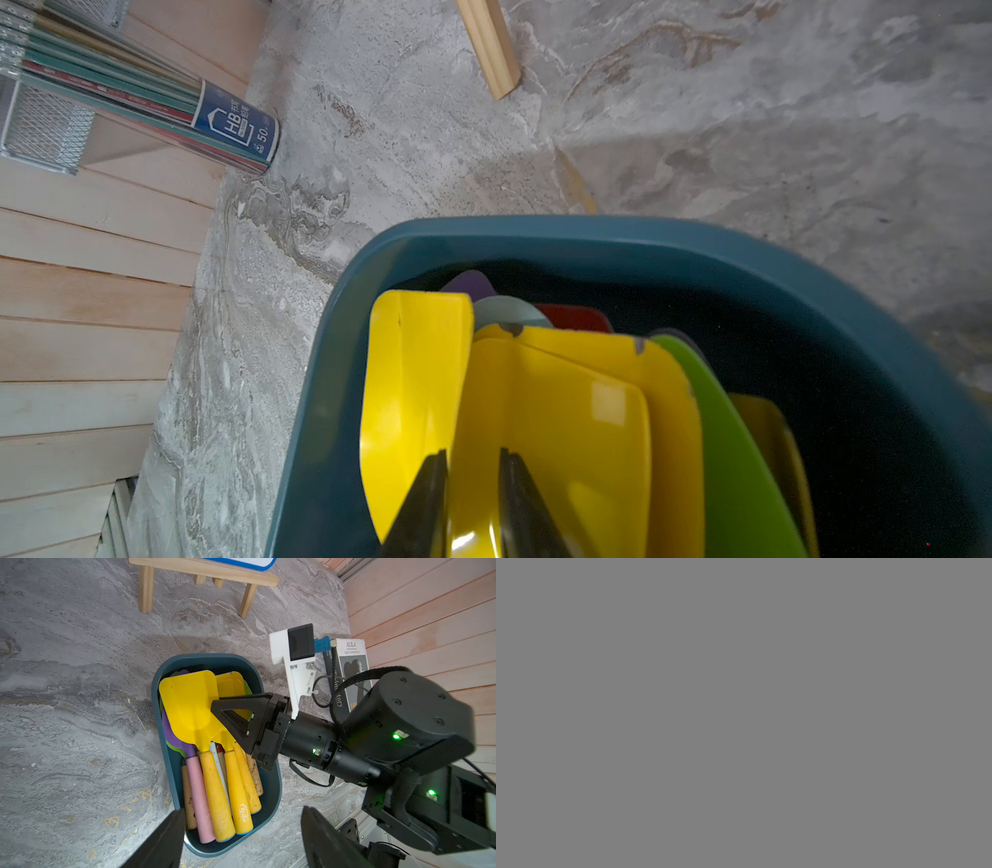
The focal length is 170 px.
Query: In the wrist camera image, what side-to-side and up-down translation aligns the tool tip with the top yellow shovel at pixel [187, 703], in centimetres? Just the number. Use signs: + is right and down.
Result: -7.0, -0.3
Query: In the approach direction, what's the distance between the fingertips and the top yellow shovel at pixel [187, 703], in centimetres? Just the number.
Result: 14.2
